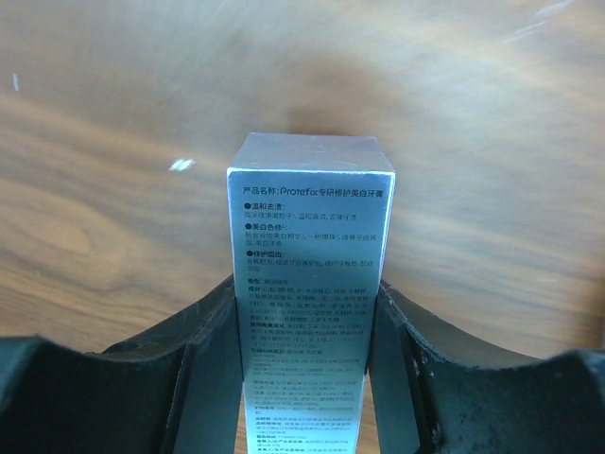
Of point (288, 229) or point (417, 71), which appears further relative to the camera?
point (417, 71)

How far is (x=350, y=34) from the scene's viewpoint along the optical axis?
0.137 meters

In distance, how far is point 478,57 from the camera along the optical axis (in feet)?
0.451

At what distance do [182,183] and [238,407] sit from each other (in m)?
0.095

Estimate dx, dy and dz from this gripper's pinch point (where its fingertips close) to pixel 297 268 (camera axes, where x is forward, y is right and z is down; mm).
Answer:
(-38, -2, -7)

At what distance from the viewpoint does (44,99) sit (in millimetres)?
152

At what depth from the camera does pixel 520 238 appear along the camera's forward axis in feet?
0.536

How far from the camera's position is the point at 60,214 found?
0.172 meters

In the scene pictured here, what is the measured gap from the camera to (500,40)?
135mm

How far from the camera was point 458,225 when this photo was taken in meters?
0.163

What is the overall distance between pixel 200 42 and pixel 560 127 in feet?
0.472

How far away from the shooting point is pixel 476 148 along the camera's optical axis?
0.150 m

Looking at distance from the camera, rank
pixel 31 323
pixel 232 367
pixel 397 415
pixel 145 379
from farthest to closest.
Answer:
1. pixel 31 323
2. pixel 232 367
3. pixel 397 415
4. pixel 145 379

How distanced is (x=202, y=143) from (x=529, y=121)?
13.2 centimetres

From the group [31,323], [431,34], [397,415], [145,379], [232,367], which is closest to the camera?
[145,379]

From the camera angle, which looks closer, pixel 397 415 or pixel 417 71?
pixel 397 415

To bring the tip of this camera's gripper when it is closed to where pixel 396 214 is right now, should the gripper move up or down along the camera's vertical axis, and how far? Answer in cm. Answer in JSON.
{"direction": "up", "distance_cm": 2.6}

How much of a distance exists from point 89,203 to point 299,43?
0.383 feet

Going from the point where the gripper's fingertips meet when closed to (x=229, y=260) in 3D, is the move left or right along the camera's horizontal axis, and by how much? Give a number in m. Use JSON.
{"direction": "left", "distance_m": 0.037}

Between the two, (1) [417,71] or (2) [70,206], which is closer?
(1) [417,71]

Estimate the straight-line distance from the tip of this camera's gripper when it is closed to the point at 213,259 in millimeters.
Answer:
52

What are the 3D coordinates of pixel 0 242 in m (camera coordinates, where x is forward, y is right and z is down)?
(0.179, -0.151, 0.005)

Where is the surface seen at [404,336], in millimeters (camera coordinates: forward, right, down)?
(83, 21, 23)

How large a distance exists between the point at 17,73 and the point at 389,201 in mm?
158

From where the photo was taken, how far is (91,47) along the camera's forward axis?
0.472 feet

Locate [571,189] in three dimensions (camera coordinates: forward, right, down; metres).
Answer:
(0.154, 0.109, -0.018)

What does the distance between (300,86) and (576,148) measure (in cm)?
11.3
